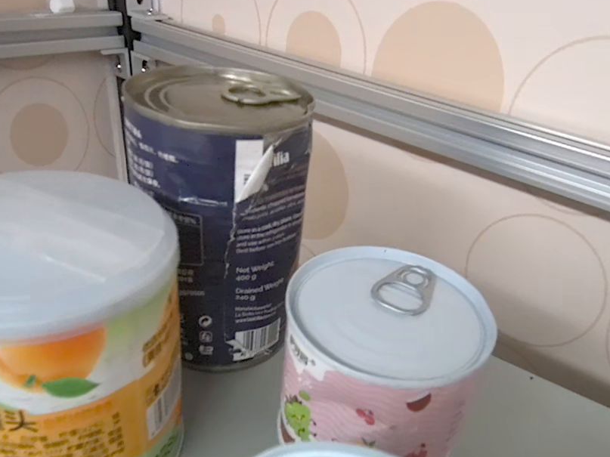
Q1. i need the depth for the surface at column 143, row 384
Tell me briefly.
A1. Looking through the camera, the surface at column 143, row 384 is about 15.0 centimetres away.

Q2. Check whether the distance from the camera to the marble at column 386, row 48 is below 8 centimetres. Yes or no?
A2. This photo doesn't show any marble.

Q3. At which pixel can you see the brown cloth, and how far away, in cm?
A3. I can't find the brown cloth in this picture.

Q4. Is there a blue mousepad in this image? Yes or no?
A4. no

